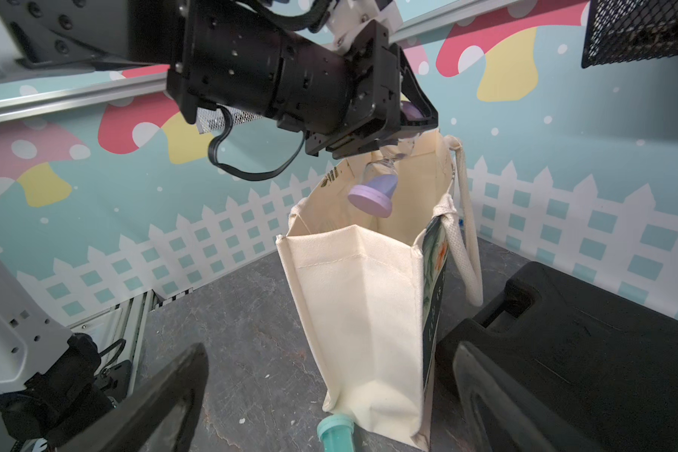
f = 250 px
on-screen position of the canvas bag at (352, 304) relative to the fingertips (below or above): above
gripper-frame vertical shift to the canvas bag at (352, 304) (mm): down: 88
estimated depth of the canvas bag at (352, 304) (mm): 242
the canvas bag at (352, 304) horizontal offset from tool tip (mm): right: 18
